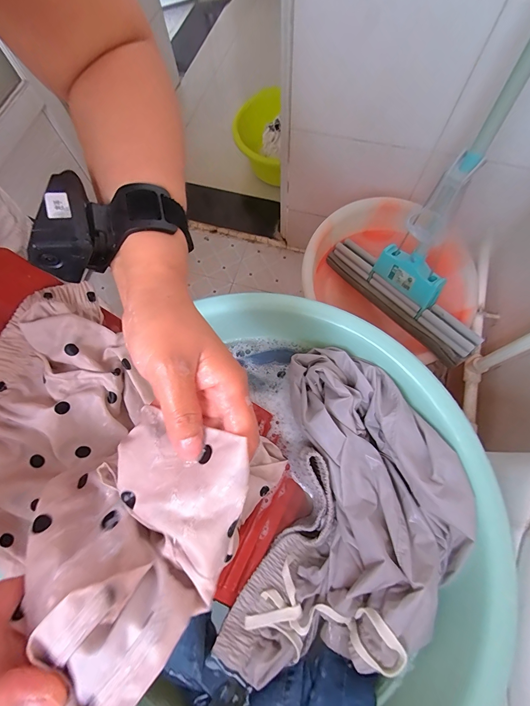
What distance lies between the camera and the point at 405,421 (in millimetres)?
325

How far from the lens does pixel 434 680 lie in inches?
11.01

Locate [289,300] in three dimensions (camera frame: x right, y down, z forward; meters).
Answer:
(0.029, -0.064, 0.378)

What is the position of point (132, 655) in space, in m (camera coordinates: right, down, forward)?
(-0.061, 0.138, 0.141)

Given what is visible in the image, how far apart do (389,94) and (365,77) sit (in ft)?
0.211

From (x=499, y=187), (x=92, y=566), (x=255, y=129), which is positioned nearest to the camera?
(x=92, y=566)

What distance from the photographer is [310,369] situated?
348 mm

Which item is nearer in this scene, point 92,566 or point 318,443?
point 92,566

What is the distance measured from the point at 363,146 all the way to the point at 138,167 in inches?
28.04

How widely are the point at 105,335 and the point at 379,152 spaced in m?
0.746

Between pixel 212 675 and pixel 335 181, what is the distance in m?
1.001

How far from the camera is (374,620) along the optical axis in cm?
28.0

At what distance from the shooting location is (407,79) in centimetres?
64.1

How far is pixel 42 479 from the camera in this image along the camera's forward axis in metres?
0.281

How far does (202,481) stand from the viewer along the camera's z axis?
0.568 feet

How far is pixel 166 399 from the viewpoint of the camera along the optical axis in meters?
0.174

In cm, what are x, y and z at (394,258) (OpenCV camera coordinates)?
(26.3, -19.2, 62.7)

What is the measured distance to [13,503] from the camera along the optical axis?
27.1 centimetres

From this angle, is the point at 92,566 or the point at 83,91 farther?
the point at 83,91

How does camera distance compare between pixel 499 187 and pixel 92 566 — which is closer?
pixel 92 566

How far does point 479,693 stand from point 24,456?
1.449ft

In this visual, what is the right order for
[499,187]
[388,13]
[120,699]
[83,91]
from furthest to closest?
[499,187] > [388,13] > [83,91] > [120,699]

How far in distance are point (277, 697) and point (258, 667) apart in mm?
30
